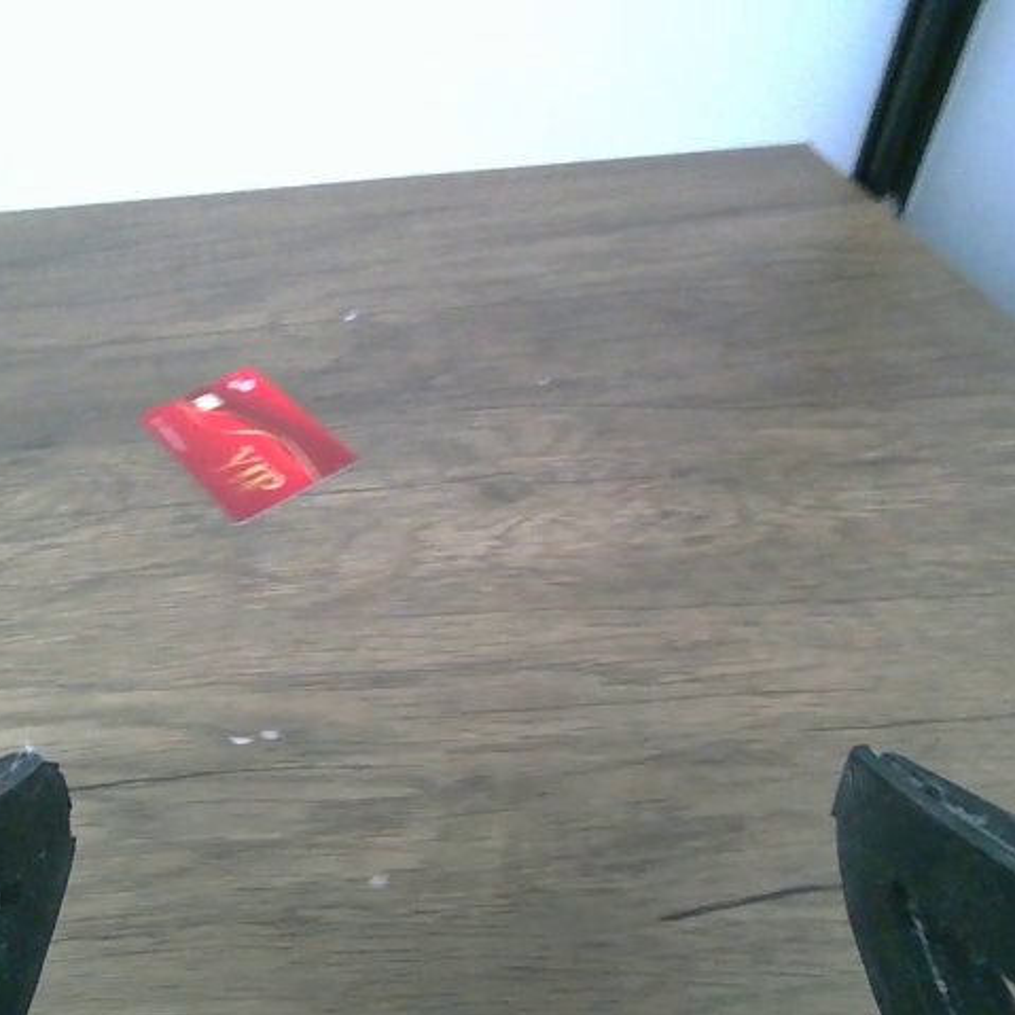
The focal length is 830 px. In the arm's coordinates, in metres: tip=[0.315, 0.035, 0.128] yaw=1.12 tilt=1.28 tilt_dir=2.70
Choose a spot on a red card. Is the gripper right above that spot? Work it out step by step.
Red card: at (255, 446)
Going straight down, the gripper lands: below the picture
Gap right in the picture ≈ -0.083 m
Gap up in the picture ≈ 0.220 m
Picture right, in the arm's axes = (cos(yaw), sin(yaw)) = (cos(1.12), sin(1.12)) = (0.436, 0.900)
Picture up, in the arm's axes = (-sin(yaw), cos(yaw)) = (-0.900, 0.436)
Move = gap right × picture right + gap up × picture up = -0.083 × (0.436, 0.900) + 0.220 × (-0.900, 0.436) = (-0.234, 0.021) m
Goal = tip + move = (0.315, 0.035) + (-0.234, 0.021) = (0.081, 0.056) m
Length of the move = √((-0.234)² + 0.021²) = 0.235 m
Lined up (within 0.02 m)? 0.235 ≥ 0.02, so no
